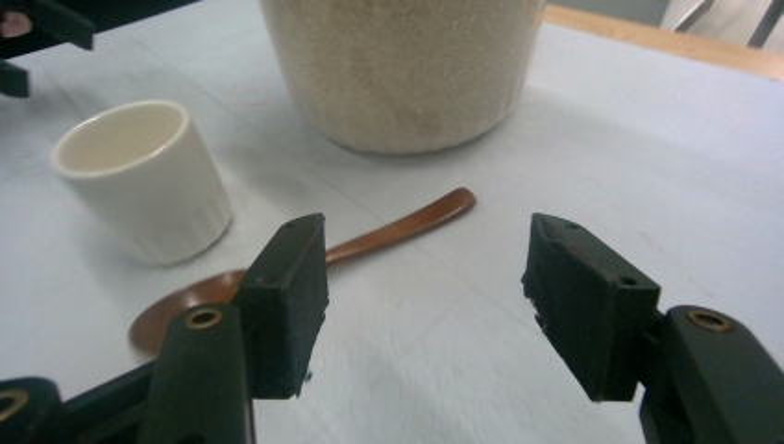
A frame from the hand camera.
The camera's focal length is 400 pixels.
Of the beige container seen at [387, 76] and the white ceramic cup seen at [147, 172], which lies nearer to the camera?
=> the white ceramic cup
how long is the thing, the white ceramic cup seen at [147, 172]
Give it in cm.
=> about 9 centimetres
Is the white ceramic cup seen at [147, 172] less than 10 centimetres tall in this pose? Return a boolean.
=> true
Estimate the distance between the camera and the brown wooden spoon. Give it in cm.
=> about 19 centimetres
